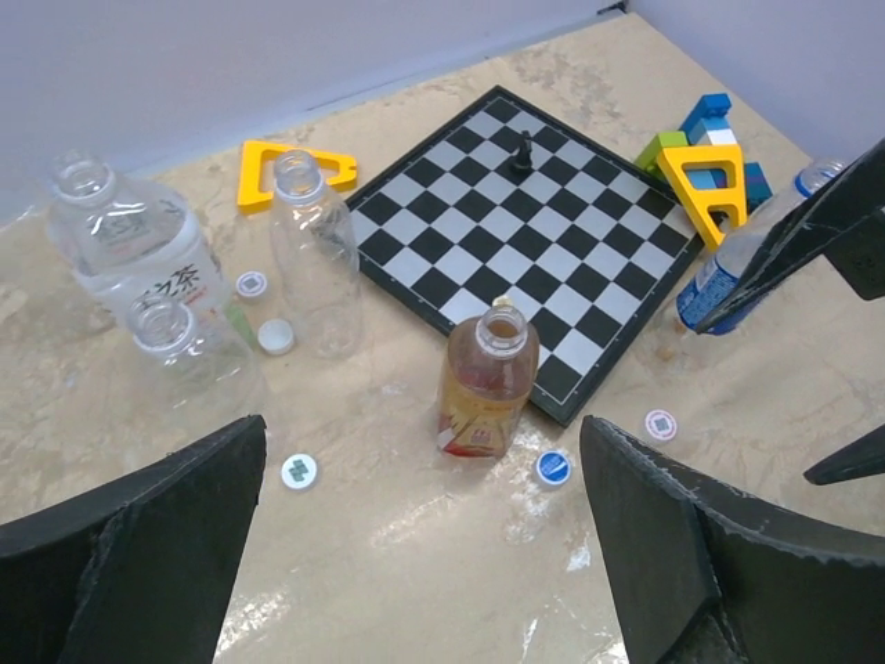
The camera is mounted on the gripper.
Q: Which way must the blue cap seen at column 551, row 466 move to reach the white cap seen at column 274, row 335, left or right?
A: Left
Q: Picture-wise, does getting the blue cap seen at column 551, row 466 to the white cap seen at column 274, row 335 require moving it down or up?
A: Up
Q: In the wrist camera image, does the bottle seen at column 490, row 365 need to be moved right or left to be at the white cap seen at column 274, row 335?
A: Left
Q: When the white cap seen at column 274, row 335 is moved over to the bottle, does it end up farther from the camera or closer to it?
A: Closer
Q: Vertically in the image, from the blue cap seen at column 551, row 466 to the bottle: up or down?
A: Up
